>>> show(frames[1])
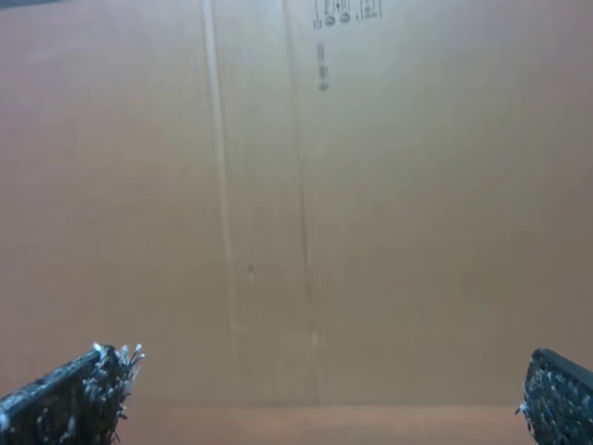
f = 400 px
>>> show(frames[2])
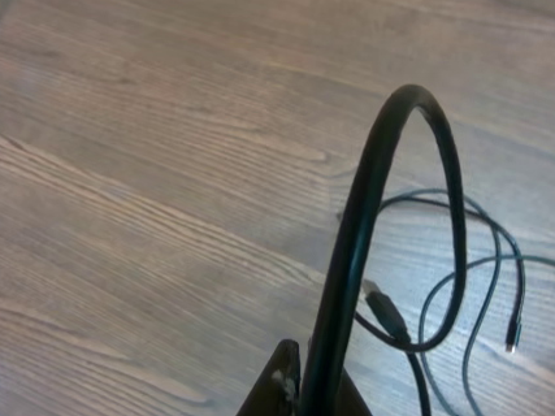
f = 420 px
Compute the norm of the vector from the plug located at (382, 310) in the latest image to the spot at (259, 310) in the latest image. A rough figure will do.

Approximately 5 in.

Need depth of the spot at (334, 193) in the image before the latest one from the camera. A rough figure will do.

It's roughly 25 in from the lens.

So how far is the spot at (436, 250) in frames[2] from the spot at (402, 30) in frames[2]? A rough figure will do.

Around 10 in.

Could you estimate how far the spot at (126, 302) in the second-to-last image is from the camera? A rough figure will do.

It's 30 in away.

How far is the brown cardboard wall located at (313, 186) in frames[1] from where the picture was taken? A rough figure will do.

The brown cardboard wall located at (313, 186) in frames[1] sits about 26 in away.

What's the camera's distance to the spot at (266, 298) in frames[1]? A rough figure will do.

27 in from the camera.

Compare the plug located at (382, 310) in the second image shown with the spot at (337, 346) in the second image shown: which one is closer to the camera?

It's the spot at (337, 346) in the second image shown.

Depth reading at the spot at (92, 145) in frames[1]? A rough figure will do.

30 in, roughly.

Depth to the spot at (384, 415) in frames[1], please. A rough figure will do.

It's 23 in away.

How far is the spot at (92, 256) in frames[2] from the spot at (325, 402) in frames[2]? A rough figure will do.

Around 18 in.

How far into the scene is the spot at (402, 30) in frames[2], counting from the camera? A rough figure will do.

The spot at (402, 30) in frames[2] sits about 19 in away.

